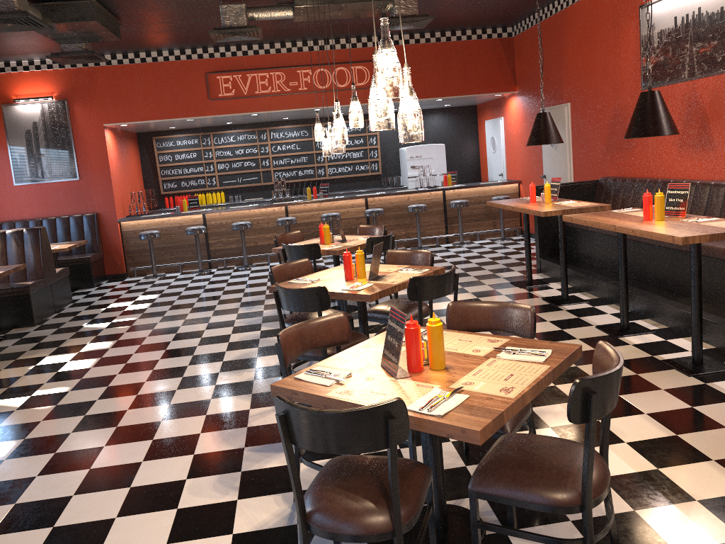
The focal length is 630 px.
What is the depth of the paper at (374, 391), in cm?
241.1
